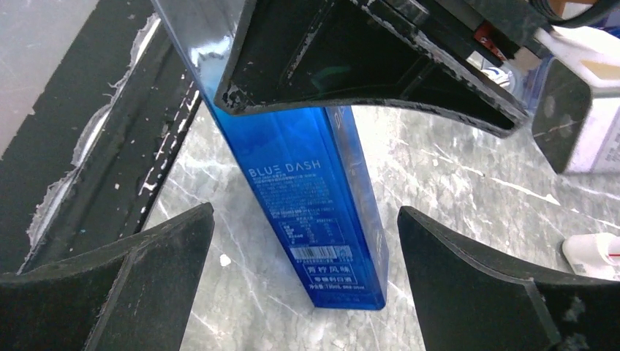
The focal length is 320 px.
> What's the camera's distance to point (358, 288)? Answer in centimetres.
21.9 cm
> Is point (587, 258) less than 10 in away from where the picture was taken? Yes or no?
no
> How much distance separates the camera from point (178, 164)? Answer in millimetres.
286 mm
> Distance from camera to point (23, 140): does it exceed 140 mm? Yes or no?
yes
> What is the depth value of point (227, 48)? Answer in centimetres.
13.5 cm
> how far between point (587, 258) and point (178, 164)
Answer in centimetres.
43.4 cm
